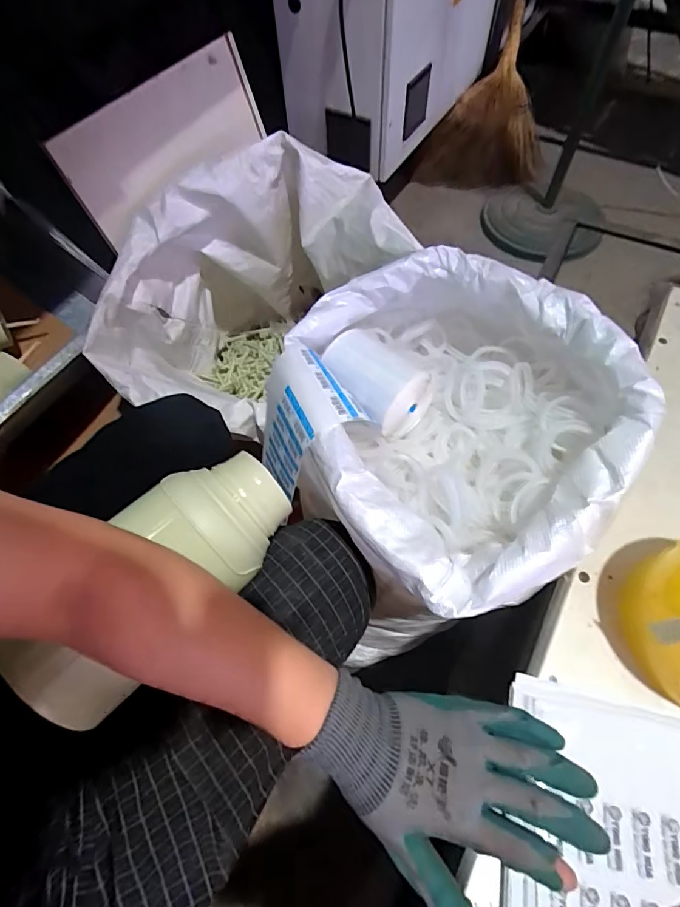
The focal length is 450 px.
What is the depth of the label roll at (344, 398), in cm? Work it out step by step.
Edge pixels: (264, 465), (426, 372)
True size ≈ 20.9 cm
Apparent size = √((426 − 264)² + (465 − 372)²) = 187 px
Distance from the camera = focal length × true size / apparent size = 450 × 20.9 / 187 = 50.3 cm
